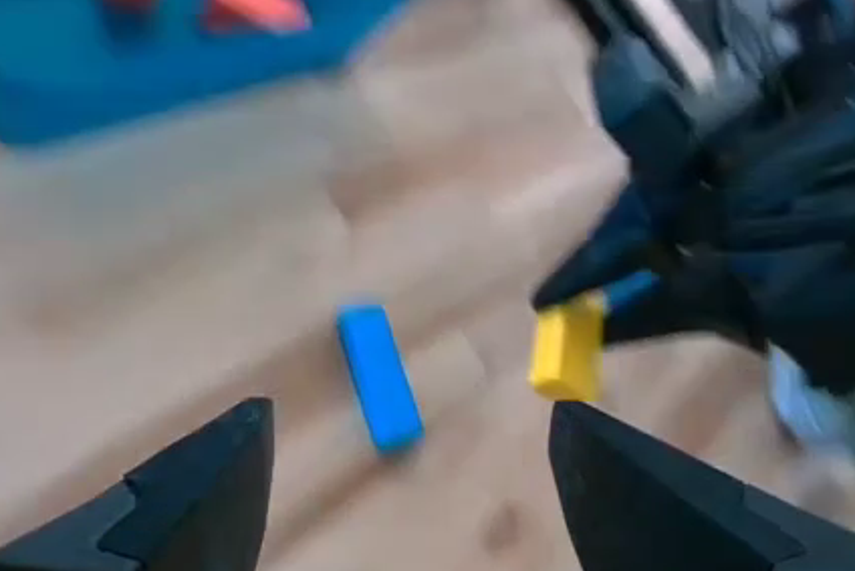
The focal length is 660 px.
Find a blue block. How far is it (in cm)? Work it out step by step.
Location: (386, 394)
Endpoints: (355, 306), (402, 448)
Size in pixels = √((402 − 355)² + (448 − 306)²) = 150 px
Actual size ≈ 8.0 cm
Depth = focal length × actual size ÷ size in pixels = 660 × 8.0 ÷ 150 = 35.2 cm
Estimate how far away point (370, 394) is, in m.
0.35
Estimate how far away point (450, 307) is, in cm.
40.9
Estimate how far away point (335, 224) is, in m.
0.39
